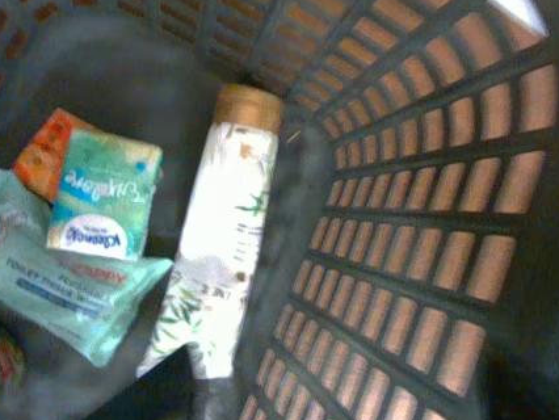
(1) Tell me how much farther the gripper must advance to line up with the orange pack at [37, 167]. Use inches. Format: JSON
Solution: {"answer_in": 7.0}
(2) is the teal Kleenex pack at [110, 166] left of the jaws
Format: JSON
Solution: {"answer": true}
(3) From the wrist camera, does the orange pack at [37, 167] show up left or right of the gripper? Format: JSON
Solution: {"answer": "left"}
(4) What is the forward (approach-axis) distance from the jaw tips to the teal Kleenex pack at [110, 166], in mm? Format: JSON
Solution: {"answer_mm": 167}
